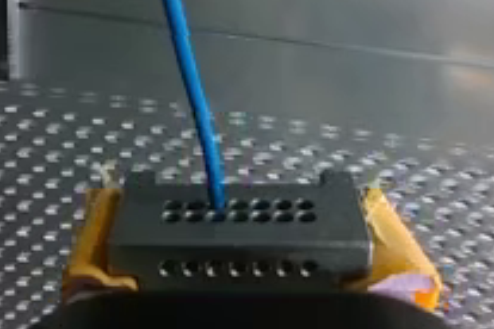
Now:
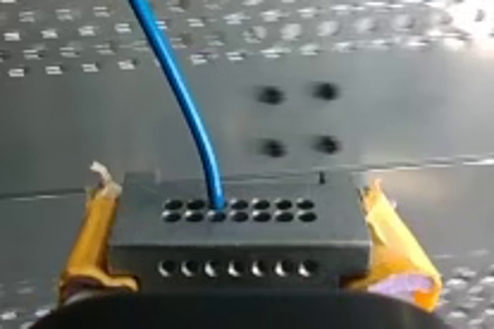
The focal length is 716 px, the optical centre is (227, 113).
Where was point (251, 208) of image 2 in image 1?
on the gripper
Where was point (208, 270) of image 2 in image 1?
moved
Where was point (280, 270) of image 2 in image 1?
moved
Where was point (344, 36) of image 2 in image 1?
out of view
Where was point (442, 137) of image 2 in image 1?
out of view
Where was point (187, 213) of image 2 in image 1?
on the gripper
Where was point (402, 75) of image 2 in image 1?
out of view
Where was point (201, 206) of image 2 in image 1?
on the gripper
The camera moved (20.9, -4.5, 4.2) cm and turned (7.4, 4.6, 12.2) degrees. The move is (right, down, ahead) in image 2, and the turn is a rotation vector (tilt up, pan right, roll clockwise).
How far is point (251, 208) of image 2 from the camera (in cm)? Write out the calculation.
In image 1: it moves with the camera, so can't triangulate
Depth by eye: about 11.5 cm
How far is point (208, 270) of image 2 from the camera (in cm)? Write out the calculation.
In image 1: it moved, so can't triangulate
Depth by eye: about 10.8 cm
